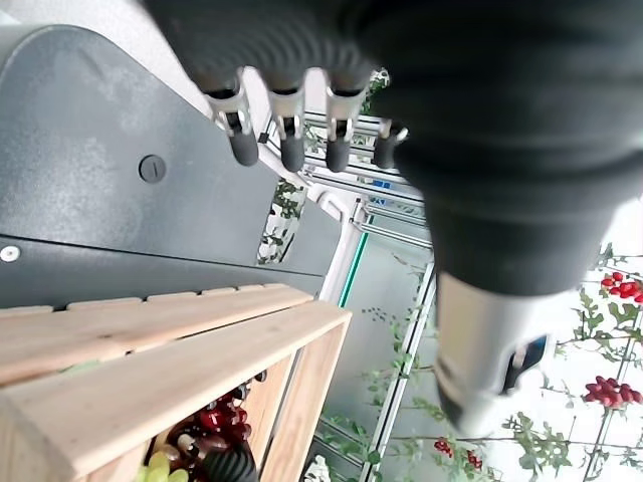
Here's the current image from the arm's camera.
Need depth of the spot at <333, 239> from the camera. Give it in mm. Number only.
841
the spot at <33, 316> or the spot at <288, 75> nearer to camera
spot at <288, 75>
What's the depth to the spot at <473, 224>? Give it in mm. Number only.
62
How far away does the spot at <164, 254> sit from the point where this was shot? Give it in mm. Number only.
300
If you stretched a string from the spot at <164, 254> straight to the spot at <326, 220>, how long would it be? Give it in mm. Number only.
462
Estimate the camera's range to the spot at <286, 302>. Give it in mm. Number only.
441
